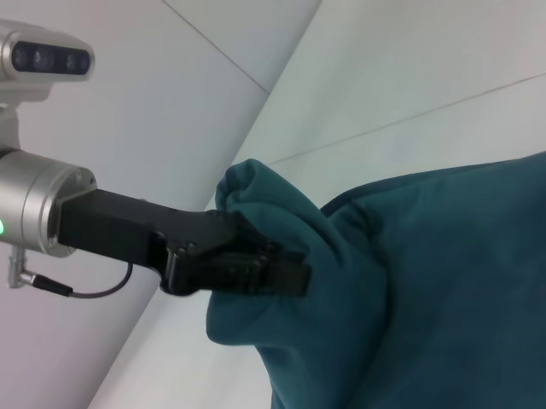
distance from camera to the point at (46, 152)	85.4 centimetres
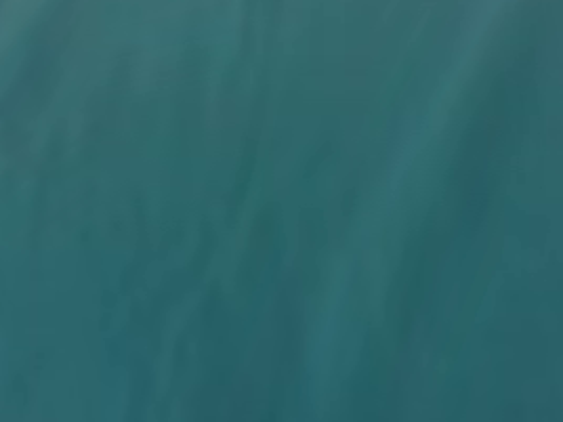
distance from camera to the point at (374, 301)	32.2 centimetres
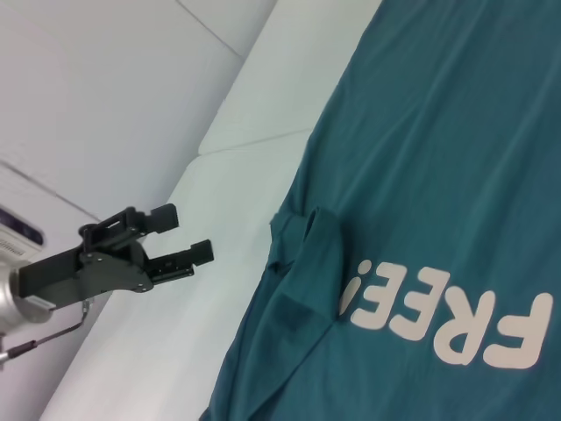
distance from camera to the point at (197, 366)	54.3 centimetres
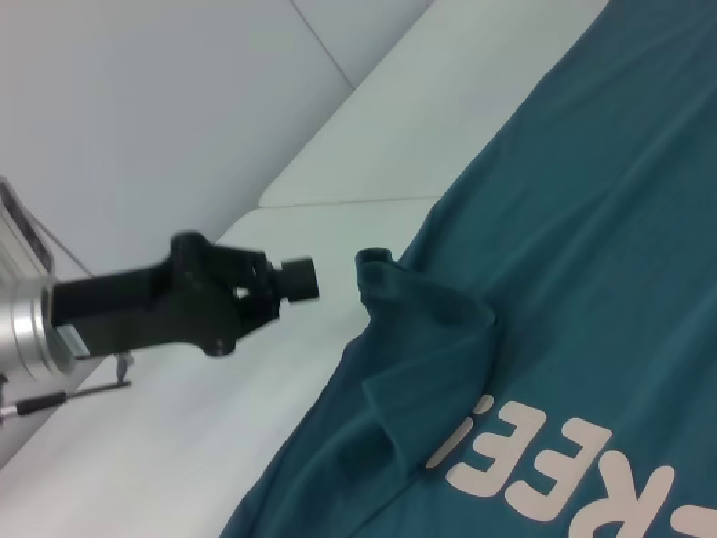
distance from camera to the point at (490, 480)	40.7 centimetres
